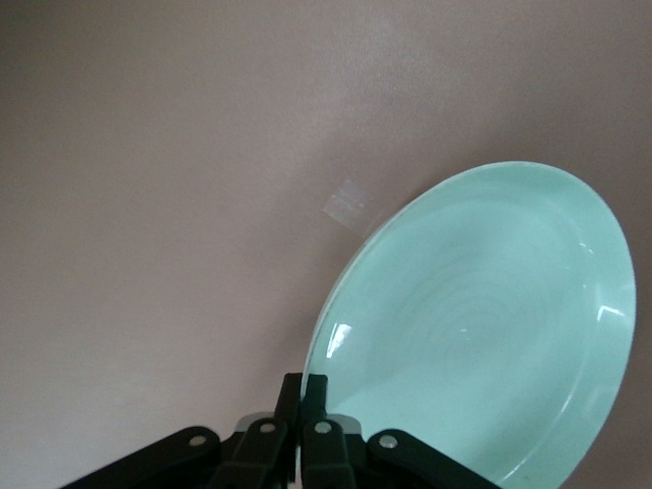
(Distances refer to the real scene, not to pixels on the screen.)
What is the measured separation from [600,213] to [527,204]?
33mm

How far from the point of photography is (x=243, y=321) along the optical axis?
25.9 centimetres

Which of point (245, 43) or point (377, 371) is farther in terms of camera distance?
point (245, 43)

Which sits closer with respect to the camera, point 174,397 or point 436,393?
point 436,393

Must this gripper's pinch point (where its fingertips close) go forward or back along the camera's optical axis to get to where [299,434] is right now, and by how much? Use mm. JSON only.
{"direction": "back", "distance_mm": 37}

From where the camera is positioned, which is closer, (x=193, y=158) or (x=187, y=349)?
(x=193, y=158)

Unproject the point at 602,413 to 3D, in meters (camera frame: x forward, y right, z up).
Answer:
(0.201, 0.140, -0.084)

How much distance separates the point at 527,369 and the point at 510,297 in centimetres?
4.4

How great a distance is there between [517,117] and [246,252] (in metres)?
0.171

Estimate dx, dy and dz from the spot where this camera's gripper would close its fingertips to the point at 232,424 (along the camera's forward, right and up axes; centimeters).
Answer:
(11.8, -5.9, -6.4)

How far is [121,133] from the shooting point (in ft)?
0.773

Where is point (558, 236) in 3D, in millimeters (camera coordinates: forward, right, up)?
(182, 106, 6)

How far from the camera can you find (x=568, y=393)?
0.208 m

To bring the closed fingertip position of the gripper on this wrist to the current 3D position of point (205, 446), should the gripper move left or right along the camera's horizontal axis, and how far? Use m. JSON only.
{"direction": "left", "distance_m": 0.023}

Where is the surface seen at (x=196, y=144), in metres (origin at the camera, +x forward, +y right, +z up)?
(0.231, -0.078, 0.062)

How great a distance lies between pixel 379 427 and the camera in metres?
0.187

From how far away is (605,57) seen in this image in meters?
0.193

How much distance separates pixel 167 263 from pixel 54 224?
0.265 ft

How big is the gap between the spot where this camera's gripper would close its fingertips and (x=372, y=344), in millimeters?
38

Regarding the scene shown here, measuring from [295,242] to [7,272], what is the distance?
207 millimetres

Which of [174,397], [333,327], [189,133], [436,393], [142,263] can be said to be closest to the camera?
[333,327]

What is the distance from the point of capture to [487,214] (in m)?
0.170

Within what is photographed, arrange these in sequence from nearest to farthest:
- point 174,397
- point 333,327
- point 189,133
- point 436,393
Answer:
1. point 333,327
2. point 436,393
3. point 189,133
4. point 174,397

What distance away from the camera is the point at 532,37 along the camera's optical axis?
0.195 metres

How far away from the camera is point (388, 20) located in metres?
0.201

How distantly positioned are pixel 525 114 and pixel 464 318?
11.1cm

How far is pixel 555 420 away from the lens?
20.9cm
